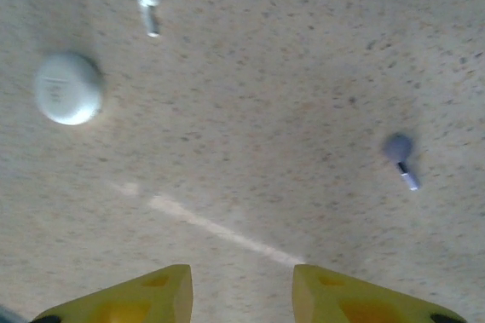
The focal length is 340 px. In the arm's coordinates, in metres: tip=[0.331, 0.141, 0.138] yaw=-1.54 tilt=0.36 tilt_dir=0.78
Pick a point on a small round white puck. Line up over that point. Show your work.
Small round white puck: at (67, 83)
Going straight down, the gripper lands at: (289, 171)
Error right in the image: about -0.146 m
Error up in the image: about 0.057 m
Image right, in the arm's axes = (cos(yaw), sin(yaw)) = (cos(-1.54), sin(-1.54)) = (0.031, -1.000)
Image up, in the arm's axes = (-sin(yaw), cos(yaw)) = (1.000, 0.031)
Move = error right * image right + error up * image up = -0.146 * (0.031, -1.000) + 0.057 * (1.000, 0.031) = (0.052, 0.148) m
Target = tip + move = (0.331, 0.141) + (0.052, 0.148) = (0.383, 0.289) m
Length of the move = sqrt(0.052^2 + 0.148^2) = 0.157 m
Lined up before moving (within 0.02 m)? 0.157 >= 0.02, so no
